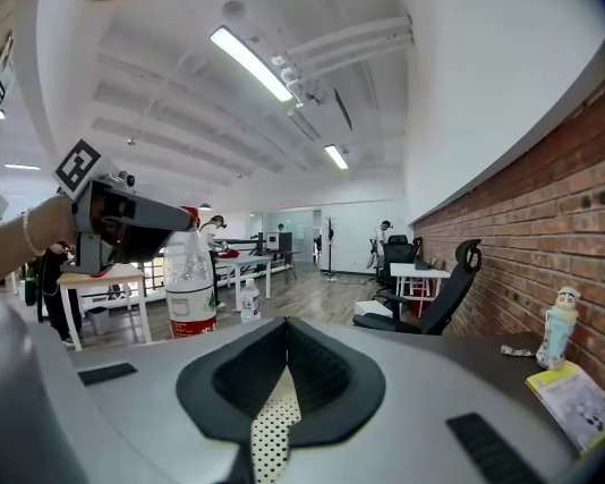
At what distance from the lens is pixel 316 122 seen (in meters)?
2.26

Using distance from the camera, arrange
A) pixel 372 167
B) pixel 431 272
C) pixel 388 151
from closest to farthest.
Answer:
pixel 431 272
pixel 388 151
pixel 372 167

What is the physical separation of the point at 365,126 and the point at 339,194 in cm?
235.6

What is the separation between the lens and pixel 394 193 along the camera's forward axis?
435.1cm

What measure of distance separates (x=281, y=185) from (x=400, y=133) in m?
4.09

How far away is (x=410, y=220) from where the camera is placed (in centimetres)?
349.3

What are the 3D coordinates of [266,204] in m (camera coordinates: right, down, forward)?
(-1.286, -1.356, 5.996)

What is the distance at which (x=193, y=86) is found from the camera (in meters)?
1.76

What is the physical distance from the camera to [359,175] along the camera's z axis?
4.78 meters

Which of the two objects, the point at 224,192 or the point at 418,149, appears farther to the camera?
the point at 224,192

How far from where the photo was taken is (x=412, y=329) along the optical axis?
3.629 ft

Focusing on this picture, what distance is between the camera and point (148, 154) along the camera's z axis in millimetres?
3512

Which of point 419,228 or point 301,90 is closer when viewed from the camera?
point 301,90

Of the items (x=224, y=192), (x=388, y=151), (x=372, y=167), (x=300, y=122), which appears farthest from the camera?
(x=224, y=192)

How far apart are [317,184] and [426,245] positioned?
3717mm

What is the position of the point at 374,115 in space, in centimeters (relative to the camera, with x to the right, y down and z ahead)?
(130.3, -220.2, 246.8)

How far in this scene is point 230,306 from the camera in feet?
8.62

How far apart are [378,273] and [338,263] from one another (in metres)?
2.25

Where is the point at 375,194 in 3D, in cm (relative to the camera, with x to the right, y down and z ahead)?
(208.7, -133.1, 458.6)

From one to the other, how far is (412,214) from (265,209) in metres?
4.66

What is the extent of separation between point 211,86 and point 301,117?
1580mm

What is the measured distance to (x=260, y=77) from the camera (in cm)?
142.2

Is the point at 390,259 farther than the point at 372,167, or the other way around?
the point at 372,167
